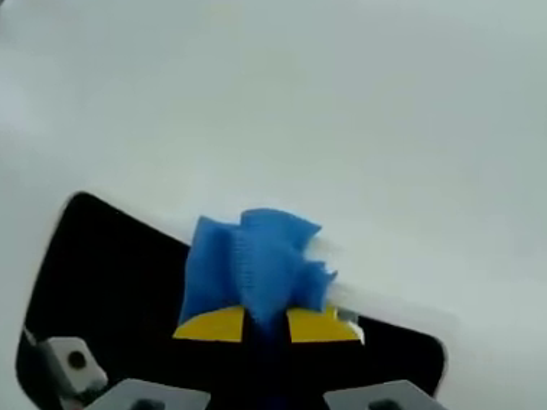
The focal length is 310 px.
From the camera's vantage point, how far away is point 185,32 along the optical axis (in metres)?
0.195

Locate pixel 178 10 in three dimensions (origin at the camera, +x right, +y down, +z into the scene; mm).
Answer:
(-77, -159, 205)

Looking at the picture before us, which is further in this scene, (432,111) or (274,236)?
(432,111)

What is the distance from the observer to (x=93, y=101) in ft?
0.623

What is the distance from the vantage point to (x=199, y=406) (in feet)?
0.180

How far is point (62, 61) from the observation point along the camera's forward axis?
0.698 ft

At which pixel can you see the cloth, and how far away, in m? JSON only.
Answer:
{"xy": [256, 259], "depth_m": 0.112}

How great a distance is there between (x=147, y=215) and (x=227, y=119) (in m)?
0.072

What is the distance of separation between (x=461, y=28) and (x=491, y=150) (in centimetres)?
10.4

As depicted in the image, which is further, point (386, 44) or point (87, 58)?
point (87, 58)

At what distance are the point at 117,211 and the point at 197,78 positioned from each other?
98mm

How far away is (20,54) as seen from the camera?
23.7 centimetres

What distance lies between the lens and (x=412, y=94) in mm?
159

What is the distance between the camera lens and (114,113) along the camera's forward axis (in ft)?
0.600

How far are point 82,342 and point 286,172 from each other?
0.504ft

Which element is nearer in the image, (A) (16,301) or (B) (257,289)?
(B) (257,289)

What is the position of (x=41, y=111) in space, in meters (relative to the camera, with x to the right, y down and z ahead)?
(-0.202, -0.076, 0.198)

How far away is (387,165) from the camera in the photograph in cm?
15.1
